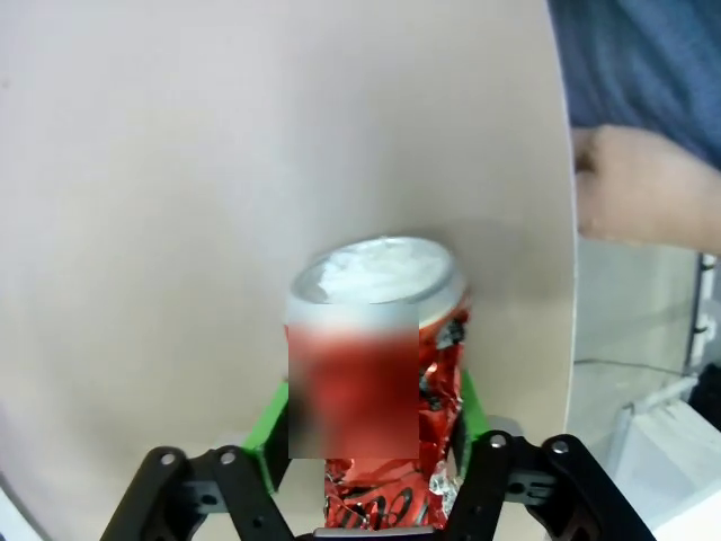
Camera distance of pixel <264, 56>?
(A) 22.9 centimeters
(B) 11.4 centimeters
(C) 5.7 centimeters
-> B
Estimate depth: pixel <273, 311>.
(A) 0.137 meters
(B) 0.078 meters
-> A
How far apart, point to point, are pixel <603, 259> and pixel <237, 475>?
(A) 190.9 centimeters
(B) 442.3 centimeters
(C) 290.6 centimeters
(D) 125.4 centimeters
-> D
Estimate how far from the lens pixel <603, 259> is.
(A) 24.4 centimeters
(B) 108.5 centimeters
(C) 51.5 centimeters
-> B
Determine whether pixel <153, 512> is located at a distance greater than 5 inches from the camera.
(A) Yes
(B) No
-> B
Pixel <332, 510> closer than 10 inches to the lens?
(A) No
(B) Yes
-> B
